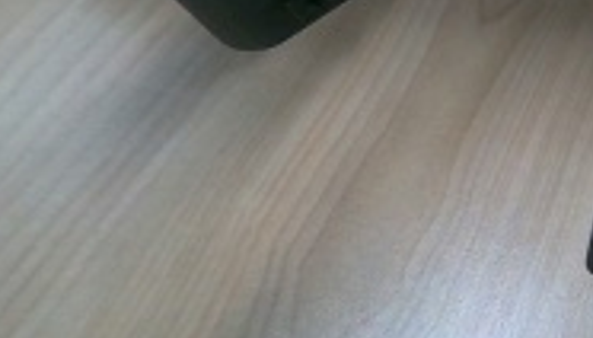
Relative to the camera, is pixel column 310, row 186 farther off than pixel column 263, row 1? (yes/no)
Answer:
yes
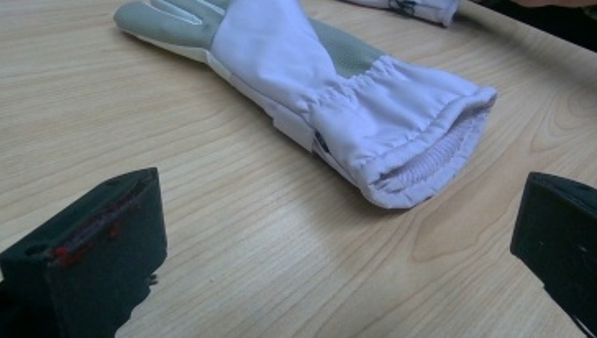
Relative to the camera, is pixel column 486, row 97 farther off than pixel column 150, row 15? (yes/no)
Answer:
no
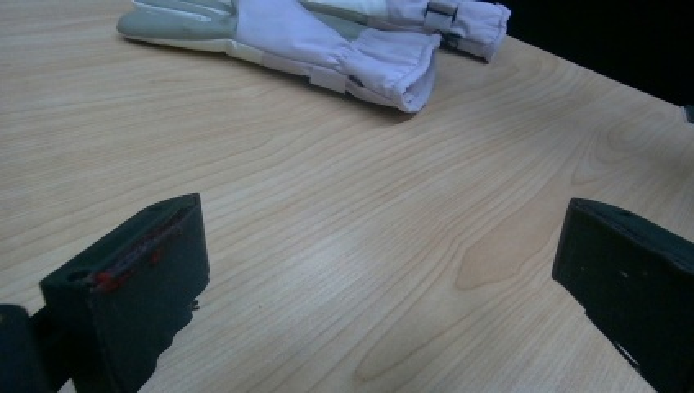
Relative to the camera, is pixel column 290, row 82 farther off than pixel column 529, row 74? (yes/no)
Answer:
no
